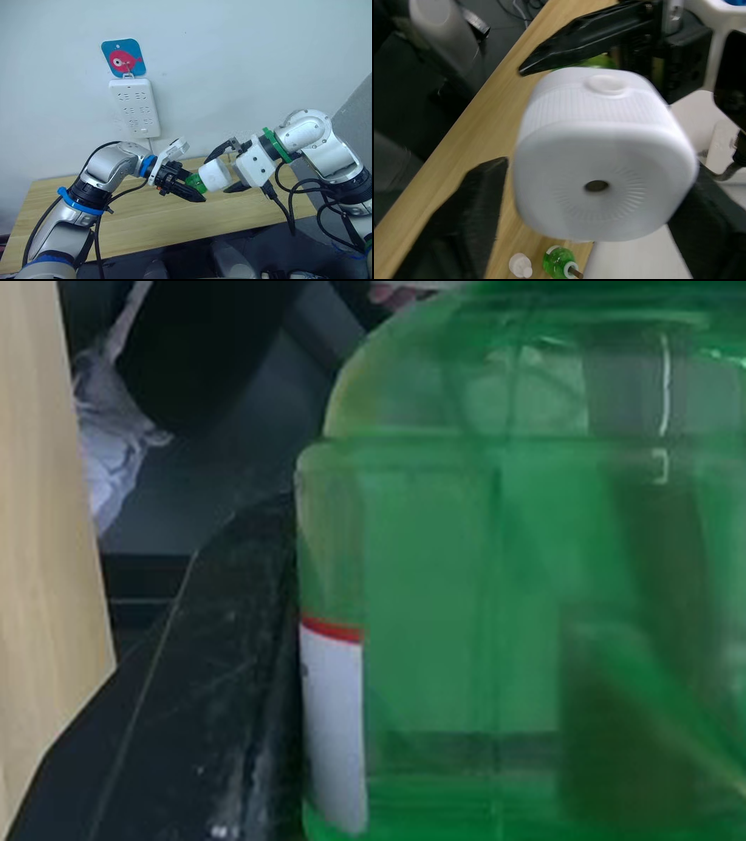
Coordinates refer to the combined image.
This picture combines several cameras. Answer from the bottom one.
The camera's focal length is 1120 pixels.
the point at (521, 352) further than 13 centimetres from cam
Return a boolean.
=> False
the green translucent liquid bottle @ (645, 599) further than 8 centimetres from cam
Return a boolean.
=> False
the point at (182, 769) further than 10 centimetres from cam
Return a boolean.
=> False
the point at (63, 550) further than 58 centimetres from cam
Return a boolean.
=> False
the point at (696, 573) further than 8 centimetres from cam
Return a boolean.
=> False
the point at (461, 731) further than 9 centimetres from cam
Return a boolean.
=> False
